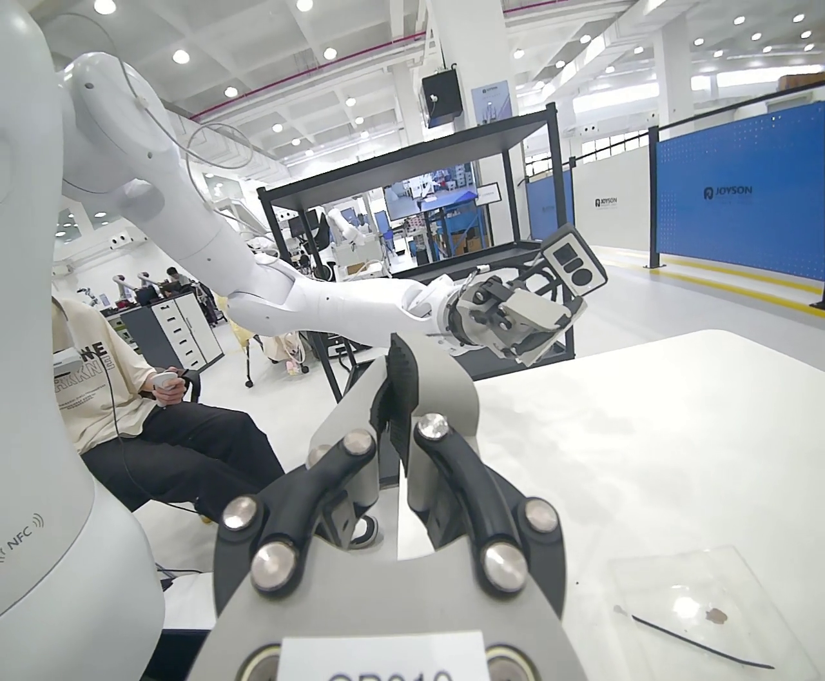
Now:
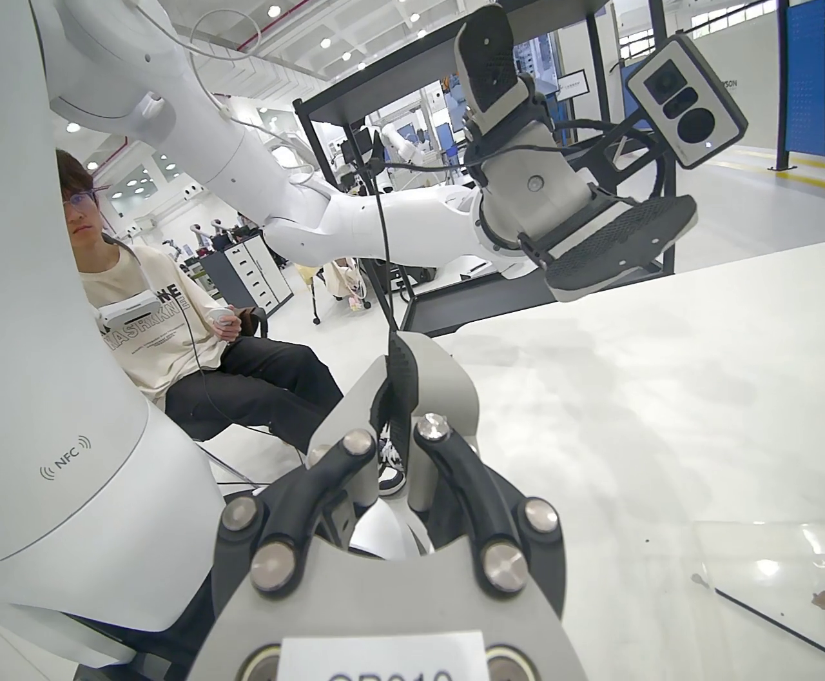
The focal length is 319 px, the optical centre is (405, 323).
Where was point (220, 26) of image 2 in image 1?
[175, 94]
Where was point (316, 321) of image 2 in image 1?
[248, 384]
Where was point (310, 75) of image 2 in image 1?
[259, 153]
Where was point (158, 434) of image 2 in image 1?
[104, 512]
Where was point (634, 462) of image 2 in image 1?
[562, 514]
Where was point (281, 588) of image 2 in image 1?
on the gripper
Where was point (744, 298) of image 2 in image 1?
[634, 374]
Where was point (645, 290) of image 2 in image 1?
[560, 366]
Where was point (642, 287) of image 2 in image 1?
[554, 368]
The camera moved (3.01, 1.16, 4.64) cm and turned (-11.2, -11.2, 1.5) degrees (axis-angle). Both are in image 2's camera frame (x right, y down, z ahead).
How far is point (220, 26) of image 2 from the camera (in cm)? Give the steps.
Same point in image 1: (175, 94)
Lens distortion: too large to triangulate
Depth ~ 279.8 cm
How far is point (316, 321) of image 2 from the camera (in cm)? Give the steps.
Same point in image 1: (248, 384)
Lens distortion: small
With the camera's turn undone = (248, 384) rotated by (11.2, 11.2, -1.5) degrees = (322, 322)
Shift in x = 322 - 316 = 6 px, too small to triangulate
Depth ~ 233.8 cm
